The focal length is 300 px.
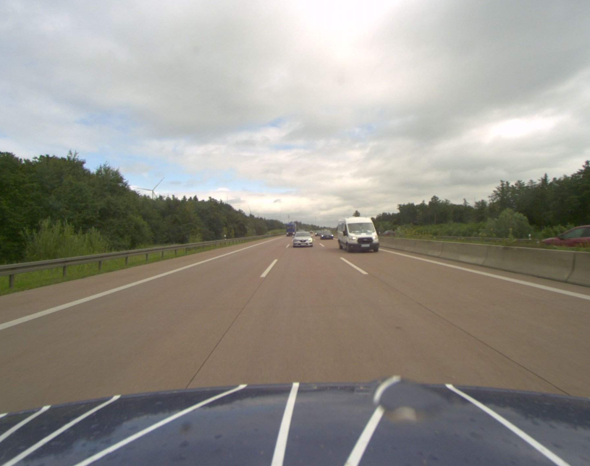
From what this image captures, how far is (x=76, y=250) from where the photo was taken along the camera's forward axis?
22589mm

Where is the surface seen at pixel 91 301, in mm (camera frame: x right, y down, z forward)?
(-5171, 1743, 7610)

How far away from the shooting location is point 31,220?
35278 millimetres

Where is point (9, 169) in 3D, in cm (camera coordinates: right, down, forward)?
(-3298, -732, 3469)

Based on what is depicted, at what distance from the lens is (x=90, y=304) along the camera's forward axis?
7.45m

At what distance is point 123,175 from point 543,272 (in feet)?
182

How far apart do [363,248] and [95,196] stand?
40112mm

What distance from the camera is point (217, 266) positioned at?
1469 centimetres

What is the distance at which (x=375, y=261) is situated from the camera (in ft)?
48.3

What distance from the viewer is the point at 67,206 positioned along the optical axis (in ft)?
122

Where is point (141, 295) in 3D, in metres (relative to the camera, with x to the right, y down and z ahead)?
(-4.27, 1.72, 8.31)

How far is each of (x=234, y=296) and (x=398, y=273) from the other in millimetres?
5966

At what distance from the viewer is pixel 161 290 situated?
889 cm

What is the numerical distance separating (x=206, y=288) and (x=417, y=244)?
13.4 m

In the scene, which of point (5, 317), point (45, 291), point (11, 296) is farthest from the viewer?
point (45, 291)

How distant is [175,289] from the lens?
8.96 meters

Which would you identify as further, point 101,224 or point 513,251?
point 101,224

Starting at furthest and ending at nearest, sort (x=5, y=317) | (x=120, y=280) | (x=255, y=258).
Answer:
(x=255, y=258) → (x=120, y=280) → (x=5, y=317)

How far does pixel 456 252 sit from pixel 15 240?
44.9m

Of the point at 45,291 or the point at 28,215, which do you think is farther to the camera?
the point at 28,215

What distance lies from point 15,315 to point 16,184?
39.7 meters

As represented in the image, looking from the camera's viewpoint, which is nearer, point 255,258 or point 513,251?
point 513,251

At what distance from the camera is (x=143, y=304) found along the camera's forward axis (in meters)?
7.24
